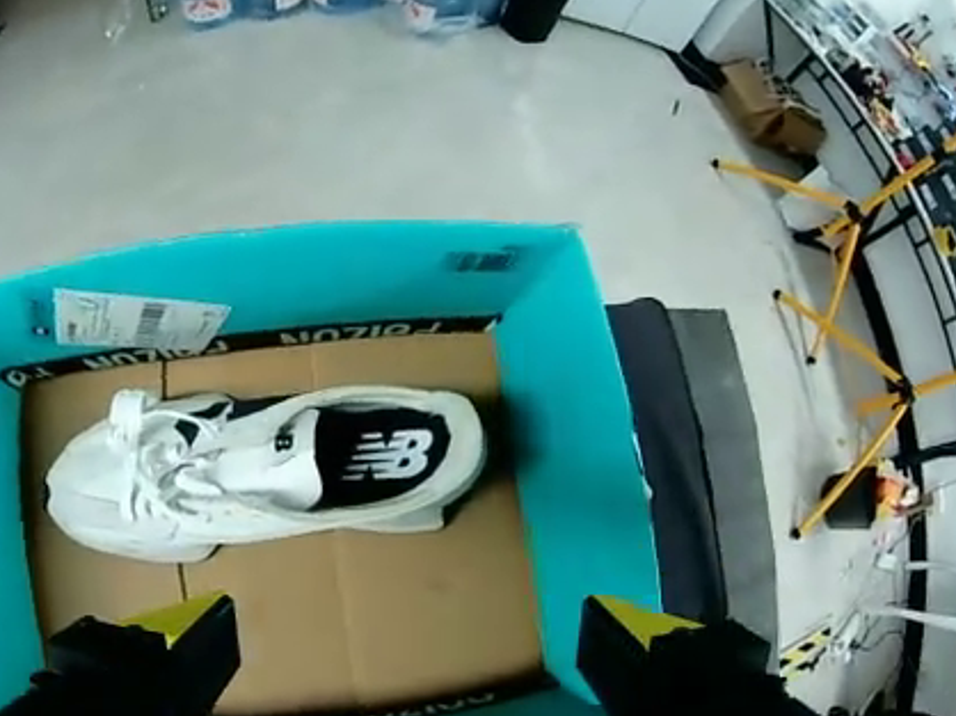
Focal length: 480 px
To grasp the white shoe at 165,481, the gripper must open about 72 millimeters.
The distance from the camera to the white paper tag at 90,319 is 235 millimeters.
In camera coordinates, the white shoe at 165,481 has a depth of 234 millimeters.
